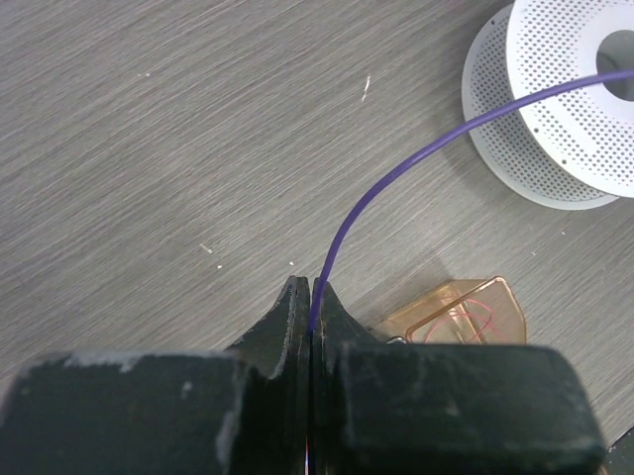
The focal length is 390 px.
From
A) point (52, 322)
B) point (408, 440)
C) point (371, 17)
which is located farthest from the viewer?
point (371, 17)

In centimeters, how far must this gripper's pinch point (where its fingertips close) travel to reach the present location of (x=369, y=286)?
17.3

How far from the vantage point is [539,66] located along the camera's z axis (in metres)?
0.274

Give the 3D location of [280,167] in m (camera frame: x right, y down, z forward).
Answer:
(-0.030, -0.058, 0.312)

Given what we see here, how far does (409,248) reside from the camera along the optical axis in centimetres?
32.1

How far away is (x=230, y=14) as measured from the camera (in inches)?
12.40

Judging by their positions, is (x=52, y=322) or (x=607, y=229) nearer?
(x=52, y=322)

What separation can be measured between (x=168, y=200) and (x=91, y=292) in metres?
0.089

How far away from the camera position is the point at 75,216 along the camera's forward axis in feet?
0.950

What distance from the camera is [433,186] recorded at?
32.7 centimetres

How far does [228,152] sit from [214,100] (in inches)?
1.73

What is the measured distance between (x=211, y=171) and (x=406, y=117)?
16.8 cm

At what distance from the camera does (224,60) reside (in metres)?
0.312

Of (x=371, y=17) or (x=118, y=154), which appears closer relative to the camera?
(x=118, y=154)

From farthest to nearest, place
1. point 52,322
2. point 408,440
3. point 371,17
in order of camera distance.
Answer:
point 371,17, point 52,322, point 408,440

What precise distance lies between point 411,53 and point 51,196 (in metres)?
0.312

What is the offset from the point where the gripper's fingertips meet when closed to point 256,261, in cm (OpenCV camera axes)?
(-4.5, -0.1, 15.5)

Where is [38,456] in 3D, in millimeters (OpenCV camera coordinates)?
(-21, 16, 29)

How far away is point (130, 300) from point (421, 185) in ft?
0.813

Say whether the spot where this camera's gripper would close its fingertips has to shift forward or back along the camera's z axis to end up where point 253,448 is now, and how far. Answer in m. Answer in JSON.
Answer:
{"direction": "back", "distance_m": 0.108}

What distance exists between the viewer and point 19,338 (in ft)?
0.916

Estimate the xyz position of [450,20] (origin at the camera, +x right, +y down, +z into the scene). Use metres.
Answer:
(0.117, -0.194, 0.340)

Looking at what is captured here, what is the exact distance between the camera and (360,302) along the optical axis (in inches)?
12.31

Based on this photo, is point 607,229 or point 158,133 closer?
point 158,133

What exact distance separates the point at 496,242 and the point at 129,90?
324mm

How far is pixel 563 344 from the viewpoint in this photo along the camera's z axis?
33.3 cm

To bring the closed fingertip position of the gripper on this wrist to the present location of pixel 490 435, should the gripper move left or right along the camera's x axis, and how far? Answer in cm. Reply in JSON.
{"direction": "right", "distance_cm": 1.7}
